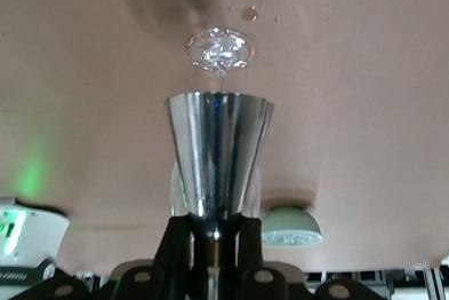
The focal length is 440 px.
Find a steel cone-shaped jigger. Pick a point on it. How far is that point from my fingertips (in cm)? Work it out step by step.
Where the fingertips would meet: at (213, 260), depth: about 16.4 cm
Steel cone-shaped jigger: at (218, 128), depth: about 15.3 cm
Forward = object depth - fingertip depth = 15.3 - 16.4 = -1.1 cm
Right of the fingertips: about 0.3 cm
Down from the fingertips: about -5.0 cm
Distance = sqrt(forward^2 + right^2 + down^2) = sqrt((-1.1)^2 + 0.3^2 + (-5.0)^2) = 5.1 cm
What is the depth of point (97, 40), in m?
0.437
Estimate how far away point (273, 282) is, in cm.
11.7
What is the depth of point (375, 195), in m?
0.830
